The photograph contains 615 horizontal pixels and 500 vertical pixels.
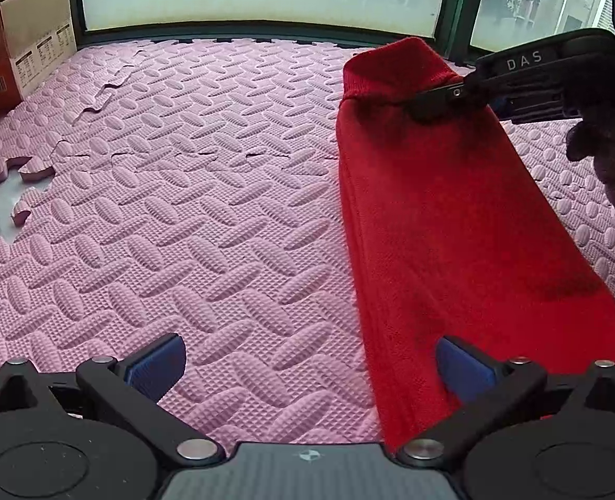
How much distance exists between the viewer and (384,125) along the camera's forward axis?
0.791ft

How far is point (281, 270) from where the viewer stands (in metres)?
0.215

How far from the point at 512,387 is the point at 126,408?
0.085 metres

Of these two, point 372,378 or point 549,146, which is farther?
point 549,146

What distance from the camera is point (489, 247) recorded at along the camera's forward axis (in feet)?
0.597

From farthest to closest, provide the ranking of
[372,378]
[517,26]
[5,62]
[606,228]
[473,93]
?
[517,26] > [5,62] > [606,228] > [473,93] > [372,378]

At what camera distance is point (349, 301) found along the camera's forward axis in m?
0.204

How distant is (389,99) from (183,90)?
0.713 feet

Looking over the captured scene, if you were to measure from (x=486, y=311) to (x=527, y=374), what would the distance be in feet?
0.291

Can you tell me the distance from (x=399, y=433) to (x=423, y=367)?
0.030 metres

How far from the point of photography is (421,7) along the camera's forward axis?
0.481m

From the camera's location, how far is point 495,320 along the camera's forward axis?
0.533ft

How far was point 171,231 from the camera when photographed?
8.97 inches

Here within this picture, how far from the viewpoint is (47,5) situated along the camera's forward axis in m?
0.352

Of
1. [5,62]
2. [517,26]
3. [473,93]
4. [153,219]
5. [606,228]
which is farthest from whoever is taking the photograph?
[517,26]

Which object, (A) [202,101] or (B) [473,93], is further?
(A) [202,101]

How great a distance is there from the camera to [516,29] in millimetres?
485

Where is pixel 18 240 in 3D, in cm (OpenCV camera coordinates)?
(-19.8, -0.5, 21.4)

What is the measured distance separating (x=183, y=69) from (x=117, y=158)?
0.561ft

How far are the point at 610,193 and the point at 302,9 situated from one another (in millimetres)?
486

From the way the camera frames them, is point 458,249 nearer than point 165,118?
Yes

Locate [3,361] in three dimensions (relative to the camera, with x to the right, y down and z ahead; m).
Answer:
(-0.163, 0.060, 0.156)

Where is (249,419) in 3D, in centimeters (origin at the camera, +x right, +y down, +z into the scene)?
(-2.5, 7.4, 15.7)
